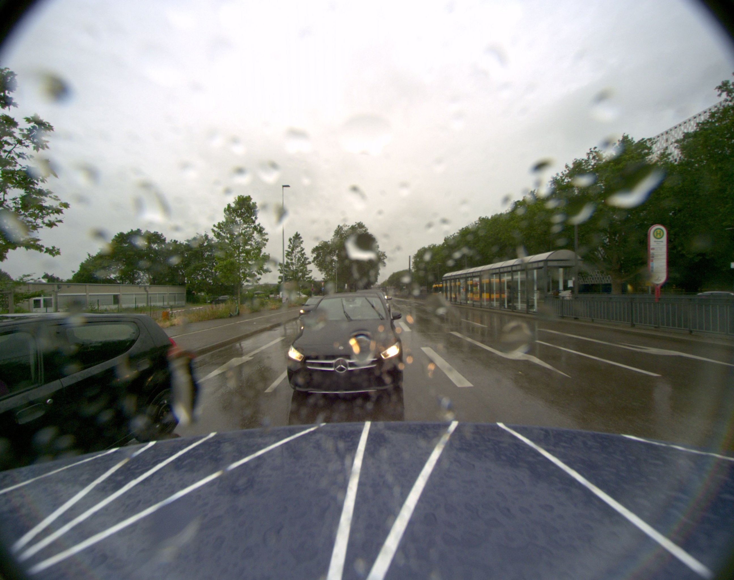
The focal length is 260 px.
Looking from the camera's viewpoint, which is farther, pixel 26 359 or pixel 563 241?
pixel 563 241

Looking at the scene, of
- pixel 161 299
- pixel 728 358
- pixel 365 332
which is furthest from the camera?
pixel 161 299

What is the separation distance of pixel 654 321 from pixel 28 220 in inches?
733

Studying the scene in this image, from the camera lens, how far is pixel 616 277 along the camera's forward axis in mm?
34325

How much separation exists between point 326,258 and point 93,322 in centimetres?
5007

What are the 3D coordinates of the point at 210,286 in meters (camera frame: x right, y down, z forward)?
(-32.63, -1.36, 53.33)

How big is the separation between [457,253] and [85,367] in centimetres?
6833

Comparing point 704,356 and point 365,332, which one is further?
point 704,356

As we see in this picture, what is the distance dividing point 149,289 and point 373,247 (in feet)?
148

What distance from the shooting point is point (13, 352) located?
1.76 m

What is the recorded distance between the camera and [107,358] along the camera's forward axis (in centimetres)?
270

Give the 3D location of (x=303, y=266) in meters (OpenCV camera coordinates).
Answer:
(-7.73, -3.12, 30.92)

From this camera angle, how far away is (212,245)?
56.7 m

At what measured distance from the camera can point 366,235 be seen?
60.9 meters

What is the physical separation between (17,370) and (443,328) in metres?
10.8

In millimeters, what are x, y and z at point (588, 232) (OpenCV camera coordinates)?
(26777, -7402, 31450)

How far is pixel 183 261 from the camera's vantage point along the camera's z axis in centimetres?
5772

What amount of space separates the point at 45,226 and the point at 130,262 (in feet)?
205

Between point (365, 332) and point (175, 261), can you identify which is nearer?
point (365, 332)

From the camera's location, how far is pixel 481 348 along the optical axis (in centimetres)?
721

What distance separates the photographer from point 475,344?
7.57m

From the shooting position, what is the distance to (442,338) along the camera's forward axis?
28.7ft

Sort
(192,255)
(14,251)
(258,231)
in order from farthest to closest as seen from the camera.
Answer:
(192,255), (258,231), (14,251)
